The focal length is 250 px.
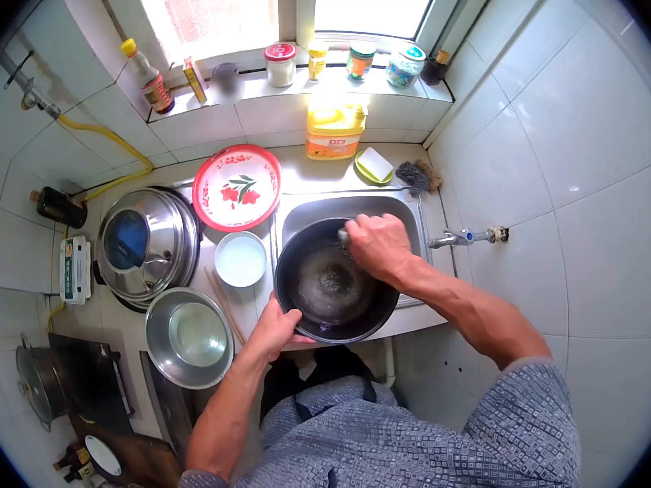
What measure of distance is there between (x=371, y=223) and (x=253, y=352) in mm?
277

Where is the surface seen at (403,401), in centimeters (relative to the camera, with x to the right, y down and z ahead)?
(46.1, 93.2, 121.4)

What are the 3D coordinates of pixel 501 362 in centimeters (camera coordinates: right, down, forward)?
(25.0, 16.7, 26.0)

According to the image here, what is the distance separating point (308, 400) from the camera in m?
0.476

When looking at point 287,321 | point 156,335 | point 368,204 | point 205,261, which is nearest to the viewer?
point 287,321

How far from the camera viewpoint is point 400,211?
0.738 meters

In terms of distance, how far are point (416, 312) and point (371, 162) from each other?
46.4 cm

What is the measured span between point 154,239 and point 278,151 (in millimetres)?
442

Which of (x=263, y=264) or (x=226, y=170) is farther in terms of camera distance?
(x=226, y=170)

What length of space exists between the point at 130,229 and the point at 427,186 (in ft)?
2.840

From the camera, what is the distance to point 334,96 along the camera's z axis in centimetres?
51.4

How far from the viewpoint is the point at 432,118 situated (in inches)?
25.29

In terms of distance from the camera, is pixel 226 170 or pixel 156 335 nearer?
pixel 156 335

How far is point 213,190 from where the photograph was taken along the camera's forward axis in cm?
66.8

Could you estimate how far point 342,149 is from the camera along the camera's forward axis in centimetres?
67.4

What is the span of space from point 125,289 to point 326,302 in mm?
595

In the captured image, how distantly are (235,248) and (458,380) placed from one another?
843 millimetres

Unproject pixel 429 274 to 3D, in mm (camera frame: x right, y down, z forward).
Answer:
(156, 45, 351)

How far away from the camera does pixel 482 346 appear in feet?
0.948

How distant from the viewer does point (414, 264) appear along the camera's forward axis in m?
0.365

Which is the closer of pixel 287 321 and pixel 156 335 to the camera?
pixel 287 321

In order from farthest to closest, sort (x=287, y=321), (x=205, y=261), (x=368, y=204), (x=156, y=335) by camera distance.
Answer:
(x=368, y=204) → (x=205, y=261) → (x=156, y=335) → (x=287, y=321)

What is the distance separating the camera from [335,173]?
736 millimetres
